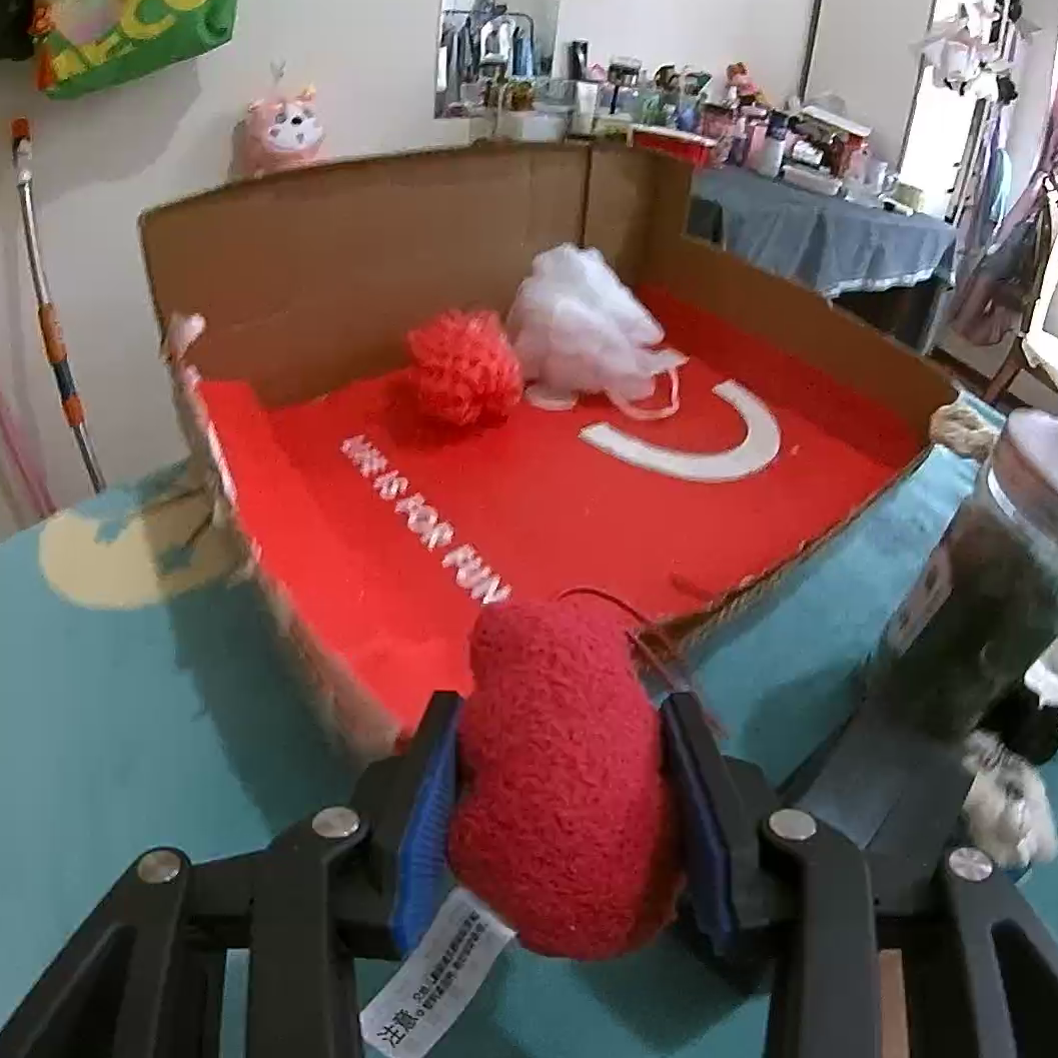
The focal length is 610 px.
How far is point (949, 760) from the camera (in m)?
0.133
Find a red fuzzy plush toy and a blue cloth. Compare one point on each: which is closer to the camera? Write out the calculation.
Red fuzzy plush toy: pixel (563, 828), depth ~ 8.8 cm
Blue cloth: pixel (85, 701), depth ~ 18.4 cm
Comparison: 8.8 < 18.4
Closer to the camera: red fuzzy plush toy
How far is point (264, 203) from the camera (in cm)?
24.3
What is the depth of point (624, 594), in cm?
24.8
